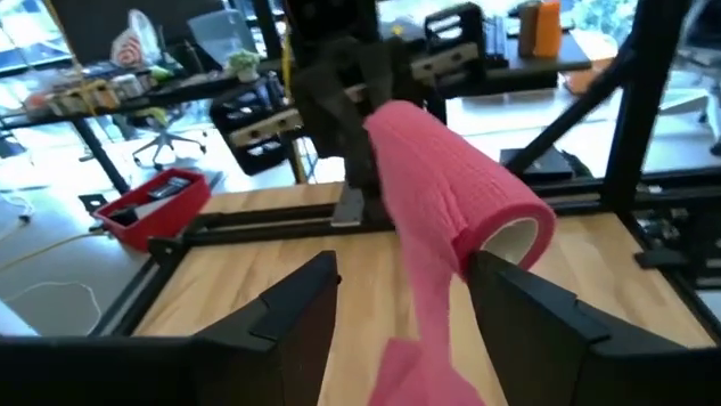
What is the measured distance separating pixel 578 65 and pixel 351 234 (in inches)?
22.60

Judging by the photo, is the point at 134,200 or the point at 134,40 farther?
the point at 134,40

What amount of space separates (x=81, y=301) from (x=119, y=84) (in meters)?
1.179

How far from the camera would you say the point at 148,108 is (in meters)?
1.948

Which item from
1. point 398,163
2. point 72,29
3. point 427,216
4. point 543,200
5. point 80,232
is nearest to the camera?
point 427,216

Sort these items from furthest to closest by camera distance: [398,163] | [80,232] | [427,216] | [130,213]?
[80,232]
[130,213]
[398,163]
[427,216]

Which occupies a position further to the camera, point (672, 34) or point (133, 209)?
point (133, 209)

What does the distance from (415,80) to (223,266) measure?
1.685ft

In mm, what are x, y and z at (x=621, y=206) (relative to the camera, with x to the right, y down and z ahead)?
(388, 6, 540)

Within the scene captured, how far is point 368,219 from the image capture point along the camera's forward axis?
0.630m

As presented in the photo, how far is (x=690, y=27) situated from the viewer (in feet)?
5.324

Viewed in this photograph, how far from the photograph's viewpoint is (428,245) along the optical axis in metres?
0.122

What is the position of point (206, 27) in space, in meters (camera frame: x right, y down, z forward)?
(-1.181, -1.342, 2.821)

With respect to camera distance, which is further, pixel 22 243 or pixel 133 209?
pixel 22 243

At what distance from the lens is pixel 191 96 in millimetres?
1883

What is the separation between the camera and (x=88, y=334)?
1754mm

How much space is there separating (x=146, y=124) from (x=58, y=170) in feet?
4.258

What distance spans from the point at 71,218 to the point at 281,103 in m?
3.390

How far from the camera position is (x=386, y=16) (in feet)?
3.350

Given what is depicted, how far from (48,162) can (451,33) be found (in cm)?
496.5

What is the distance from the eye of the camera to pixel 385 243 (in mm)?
602

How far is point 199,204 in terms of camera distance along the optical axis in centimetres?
239.6

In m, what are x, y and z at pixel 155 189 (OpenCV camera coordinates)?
(-1.392, -0.089, 2.490)
